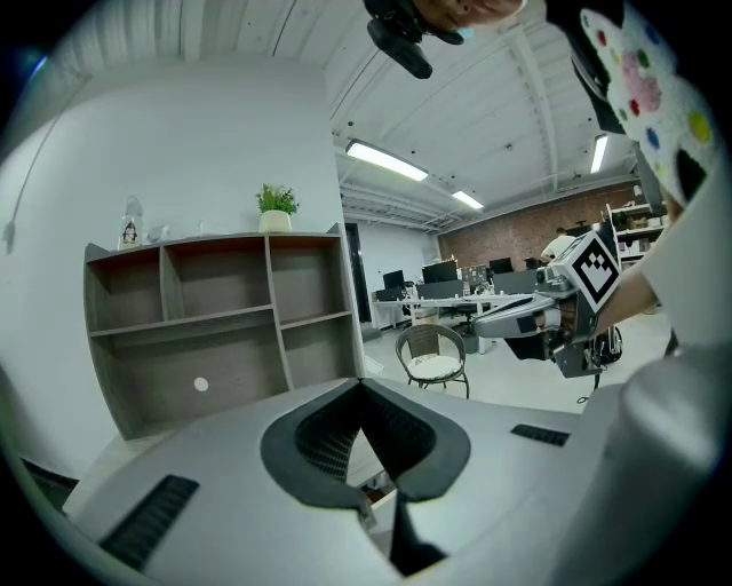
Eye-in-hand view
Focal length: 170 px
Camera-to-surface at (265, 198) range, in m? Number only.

0.47

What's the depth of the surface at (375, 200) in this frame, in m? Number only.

3.27

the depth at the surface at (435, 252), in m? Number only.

5.47

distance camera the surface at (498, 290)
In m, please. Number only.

1.77

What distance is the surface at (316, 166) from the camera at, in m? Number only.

0.70

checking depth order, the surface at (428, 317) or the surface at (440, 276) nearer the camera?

surface at (440, 276)

